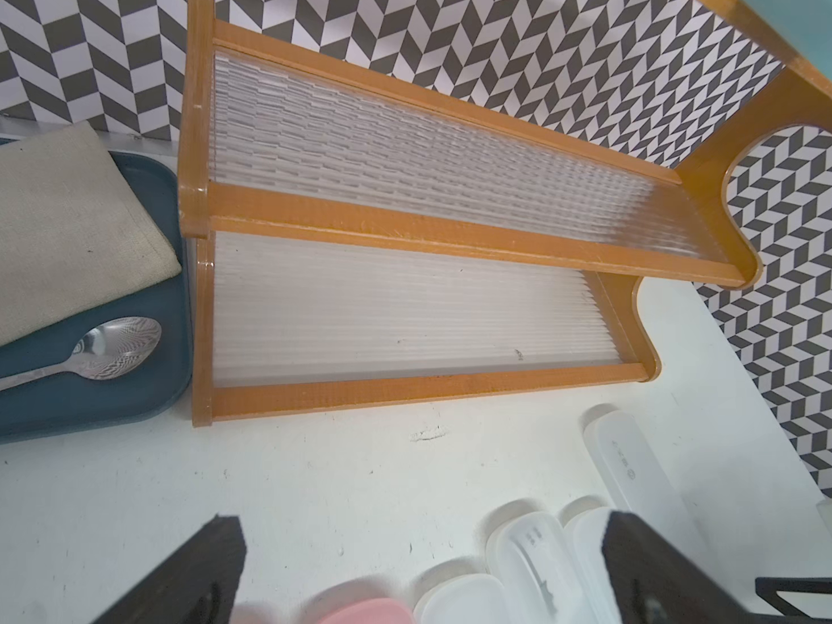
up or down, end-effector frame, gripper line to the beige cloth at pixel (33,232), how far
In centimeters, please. Up: 1.1 cm.
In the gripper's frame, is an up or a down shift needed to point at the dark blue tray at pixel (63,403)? Down.
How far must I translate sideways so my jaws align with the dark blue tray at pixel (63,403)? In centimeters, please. Left: 21.3 cm.
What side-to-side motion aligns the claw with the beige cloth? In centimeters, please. Left: 25.7 cm.
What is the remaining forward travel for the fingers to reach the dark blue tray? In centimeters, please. 12.5 cm.
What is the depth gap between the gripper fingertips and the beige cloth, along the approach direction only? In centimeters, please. 19.6 cm.
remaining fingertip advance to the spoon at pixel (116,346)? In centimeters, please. 15.1 cm.
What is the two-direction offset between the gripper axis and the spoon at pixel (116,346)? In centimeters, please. Left: 18.9 cm and down: 4.8 cm.
